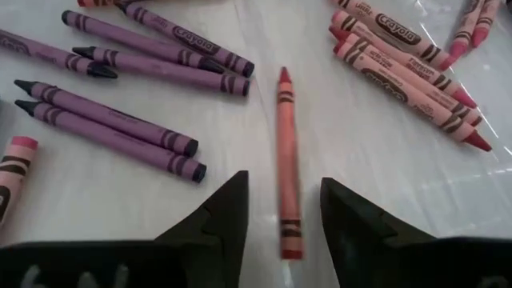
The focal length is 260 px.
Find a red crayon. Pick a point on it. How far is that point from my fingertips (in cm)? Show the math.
Where the fingertips would meet: pixel (283, 188), depth ≈ 10.9 cm
Red crayon: pixel (292, 249), depth ≈ 10.1 cm
Ahead = object depth − fingertip depth = 10.1 − 10.9 = -0.8 cm
Right of the fingertips ≈ 0.3 cm
Down from the fingertips ≈ 2.3 cm
Distance = √(ahead² + right² + down²) = √((-0.8)² + 0.3² + 2.3²) = 2.5 cm
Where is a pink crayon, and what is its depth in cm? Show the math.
Position in the image: (346, 22)
Edge pixels: (332, 15), (476, 106)
Size in the image = √((476 − 332)² + (106 − 15)²) = 170 px
Actual size ≈ 8.7 cm
Distance = focal length × actual size ÷ size in the image = 260 × 8.7 ÷ 170 = 13.3 cm
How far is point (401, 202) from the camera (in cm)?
11.3
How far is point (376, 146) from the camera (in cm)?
12.2
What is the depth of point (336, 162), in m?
0.118
